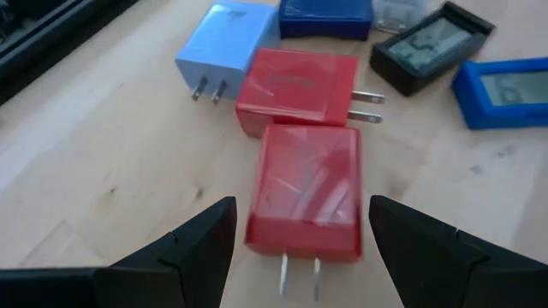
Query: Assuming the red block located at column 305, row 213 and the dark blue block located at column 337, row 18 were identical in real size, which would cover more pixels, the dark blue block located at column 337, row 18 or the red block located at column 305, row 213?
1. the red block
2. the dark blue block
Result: 1
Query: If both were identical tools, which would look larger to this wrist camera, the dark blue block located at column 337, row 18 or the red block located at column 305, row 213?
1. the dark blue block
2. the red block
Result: 2
